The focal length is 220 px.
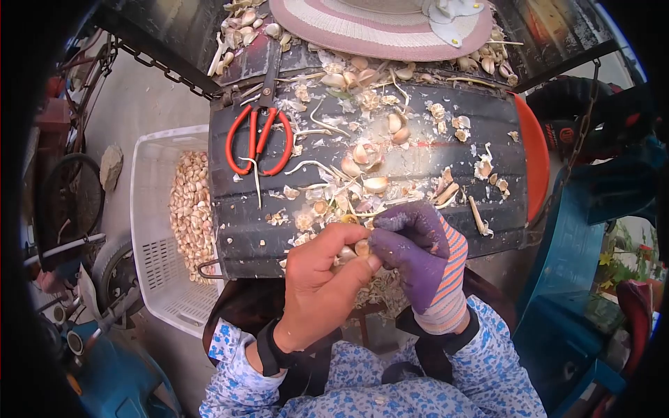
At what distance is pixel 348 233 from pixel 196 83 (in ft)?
1.02

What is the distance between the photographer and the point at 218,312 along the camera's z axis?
0.881ft

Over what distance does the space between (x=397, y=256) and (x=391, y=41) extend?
27.7 cm

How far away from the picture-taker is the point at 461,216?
284mm

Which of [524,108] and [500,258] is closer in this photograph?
[524,108]

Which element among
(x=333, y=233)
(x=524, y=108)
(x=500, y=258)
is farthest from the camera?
(x=500, y=258)

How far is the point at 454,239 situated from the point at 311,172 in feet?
0.63

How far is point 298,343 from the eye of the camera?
16.6 centimetres

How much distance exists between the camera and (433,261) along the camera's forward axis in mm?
156

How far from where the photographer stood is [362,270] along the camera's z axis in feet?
0.57

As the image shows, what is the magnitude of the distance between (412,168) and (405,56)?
0.515 feet

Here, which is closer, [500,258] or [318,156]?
[318,156]

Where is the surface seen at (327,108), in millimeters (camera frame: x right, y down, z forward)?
(-27, -142, 266)

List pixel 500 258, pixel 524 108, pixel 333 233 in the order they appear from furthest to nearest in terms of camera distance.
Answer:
pixel 500 258 → pixel 524 108 → pixel 333 233

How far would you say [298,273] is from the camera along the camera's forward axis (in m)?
0.16

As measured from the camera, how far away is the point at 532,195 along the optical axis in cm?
61.7

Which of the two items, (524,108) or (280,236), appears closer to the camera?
(280,236)

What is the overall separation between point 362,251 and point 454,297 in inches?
3.68

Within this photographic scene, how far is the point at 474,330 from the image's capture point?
6.95 inches

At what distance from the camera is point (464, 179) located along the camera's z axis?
28.3 centimetres

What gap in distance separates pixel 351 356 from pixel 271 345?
0.903 feet

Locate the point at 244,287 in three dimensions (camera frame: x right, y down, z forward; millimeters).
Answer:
(-204, 146, 371)

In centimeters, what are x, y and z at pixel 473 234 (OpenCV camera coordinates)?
(19.4, 3.4, 28.9)
